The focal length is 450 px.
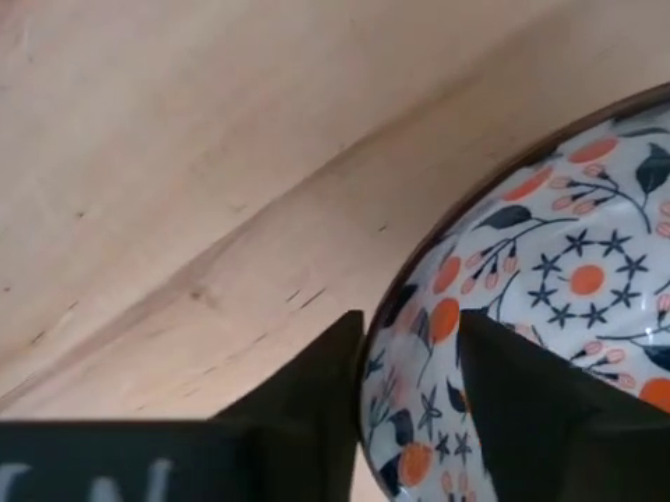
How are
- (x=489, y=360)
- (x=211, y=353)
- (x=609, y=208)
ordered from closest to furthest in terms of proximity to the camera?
(x=489, y=360)
(x=609, y=208)
(x=211, y=353)

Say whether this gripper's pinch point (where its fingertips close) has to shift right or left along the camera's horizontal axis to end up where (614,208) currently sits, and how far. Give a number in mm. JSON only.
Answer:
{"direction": "right", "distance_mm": 50}

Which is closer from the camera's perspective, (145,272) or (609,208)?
(609,208)

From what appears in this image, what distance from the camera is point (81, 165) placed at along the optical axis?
0.130 meters

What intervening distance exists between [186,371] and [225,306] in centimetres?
3.3

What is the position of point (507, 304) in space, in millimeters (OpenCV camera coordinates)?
(48, 15, 123)

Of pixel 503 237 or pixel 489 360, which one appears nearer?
pixel 489 360

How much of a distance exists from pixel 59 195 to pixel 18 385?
83 millimetres

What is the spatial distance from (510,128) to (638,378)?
81mm

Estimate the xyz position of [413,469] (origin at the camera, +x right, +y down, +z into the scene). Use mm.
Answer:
(18, 49, 99)

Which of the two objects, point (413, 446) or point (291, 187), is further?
point (291, 187)

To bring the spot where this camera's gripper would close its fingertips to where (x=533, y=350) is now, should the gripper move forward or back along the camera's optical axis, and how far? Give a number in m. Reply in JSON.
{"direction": "back", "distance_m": 0.029}

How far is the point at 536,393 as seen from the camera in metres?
0.065

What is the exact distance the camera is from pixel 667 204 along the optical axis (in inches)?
4.01

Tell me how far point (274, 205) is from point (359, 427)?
6.6 centimetres

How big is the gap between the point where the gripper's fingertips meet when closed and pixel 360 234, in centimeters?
3.5

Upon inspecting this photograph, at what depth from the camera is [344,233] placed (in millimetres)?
131

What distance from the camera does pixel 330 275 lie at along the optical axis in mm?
137

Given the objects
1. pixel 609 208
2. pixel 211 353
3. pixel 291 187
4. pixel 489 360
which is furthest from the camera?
pixel 211 353

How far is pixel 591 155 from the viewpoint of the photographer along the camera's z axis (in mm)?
93

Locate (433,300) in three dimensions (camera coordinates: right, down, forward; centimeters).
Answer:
(2.3, 1.2, 10.5)

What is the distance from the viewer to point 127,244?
0.459ft

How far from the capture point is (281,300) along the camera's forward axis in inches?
5.64

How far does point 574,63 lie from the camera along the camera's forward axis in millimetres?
104

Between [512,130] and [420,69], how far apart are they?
0.093ft

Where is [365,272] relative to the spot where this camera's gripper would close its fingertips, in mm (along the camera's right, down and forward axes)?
(-10, -14, 28)

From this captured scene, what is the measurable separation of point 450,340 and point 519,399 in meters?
0.046
